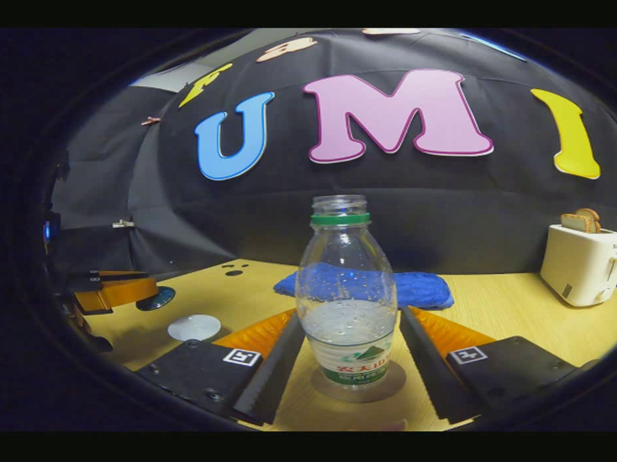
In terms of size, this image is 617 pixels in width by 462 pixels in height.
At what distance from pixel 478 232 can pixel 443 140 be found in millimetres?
275

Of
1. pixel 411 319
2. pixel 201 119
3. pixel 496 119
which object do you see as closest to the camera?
pixel 411 319

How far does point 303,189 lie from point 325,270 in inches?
19.15

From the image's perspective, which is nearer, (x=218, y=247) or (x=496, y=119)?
(x=496, y=119)

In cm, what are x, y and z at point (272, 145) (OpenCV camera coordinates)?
(-11.2, -27.9, 57.8)

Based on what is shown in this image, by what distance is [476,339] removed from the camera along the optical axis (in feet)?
0.236

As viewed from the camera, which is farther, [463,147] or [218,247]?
[218,247]

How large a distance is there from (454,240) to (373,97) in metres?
0.460

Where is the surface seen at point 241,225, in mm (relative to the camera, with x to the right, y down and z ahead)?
(-206, -24, 643)

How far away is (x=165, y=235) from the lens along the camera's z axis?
2.071ft

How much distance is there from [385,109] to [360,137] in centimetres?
10.5

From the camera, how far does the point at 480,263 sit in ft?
1.410

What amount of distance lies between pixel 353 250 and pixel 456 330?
0.080m

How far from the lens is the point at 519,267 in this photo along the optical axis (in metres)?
0.372

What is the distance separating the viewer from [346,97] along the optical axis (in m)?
0.457

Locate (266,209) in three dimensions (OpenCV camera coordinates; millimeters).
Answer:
(-124, -74, 627)

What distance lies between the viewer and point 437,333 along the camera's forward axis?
0.090 m

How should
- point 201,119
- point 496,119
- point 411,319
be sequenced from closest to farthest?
1. point 411,319
2. point 496,119
3. point 201,119

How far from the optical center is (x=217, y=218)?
2.110 feet

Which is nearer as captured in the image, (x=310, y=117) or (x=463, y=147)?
(x=463, y=147)

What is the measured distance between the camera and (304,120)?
0.527 m

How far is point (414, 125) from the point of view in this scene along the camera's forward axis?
0.415m

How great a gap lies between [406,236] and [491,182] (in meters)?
0.277
